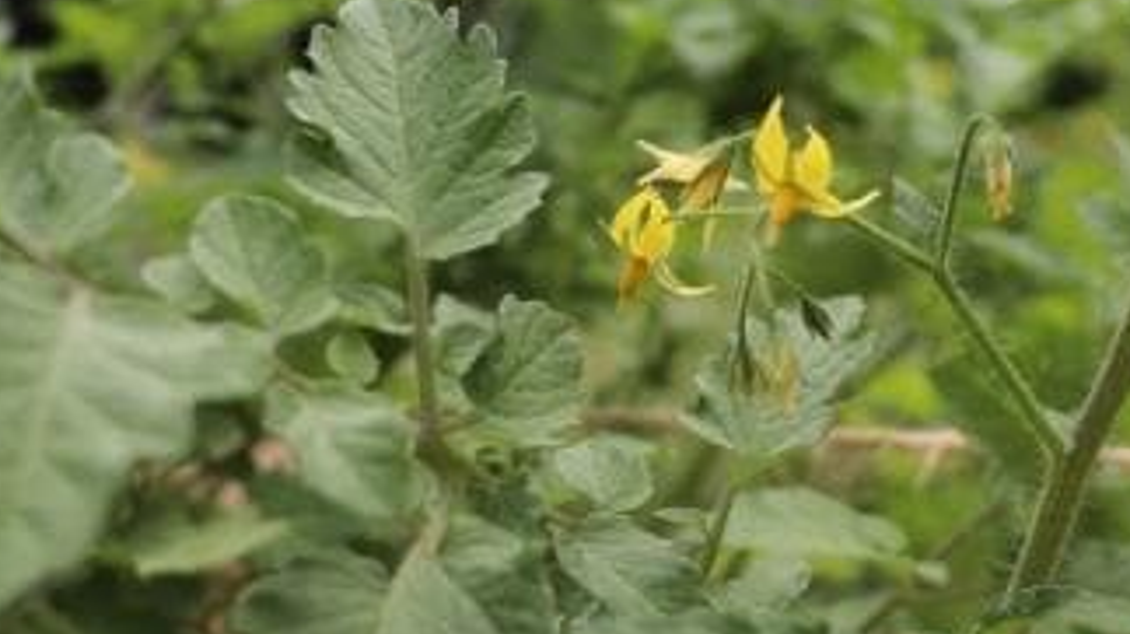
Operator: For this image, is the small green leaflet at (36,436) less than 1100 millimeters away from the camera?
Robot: yes
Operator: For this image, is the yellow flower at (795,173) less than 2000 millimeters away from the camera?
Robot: yes
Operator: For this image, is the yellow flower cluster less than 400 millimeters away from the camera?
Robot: no
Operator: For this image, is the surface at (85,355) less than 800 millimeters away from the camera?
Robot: yes
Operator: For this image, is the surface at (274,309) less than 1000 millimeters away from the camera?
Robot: yes
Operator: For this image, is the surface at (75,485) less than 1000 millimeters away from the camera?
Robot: yes
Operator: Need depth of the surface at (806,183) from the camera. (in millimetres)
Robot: 667
